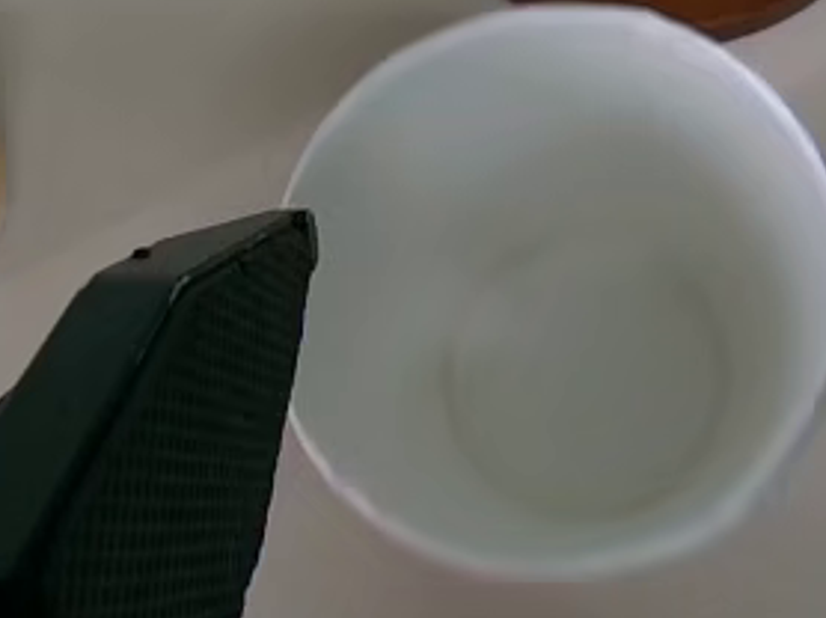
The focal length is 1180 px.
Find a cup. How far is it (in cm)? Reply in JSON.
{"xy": [580, 304], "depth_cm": 23.3}
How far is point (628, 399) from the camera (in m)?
0.231
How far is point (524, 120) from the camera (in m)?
0.185
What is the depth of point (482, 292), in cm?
23.0
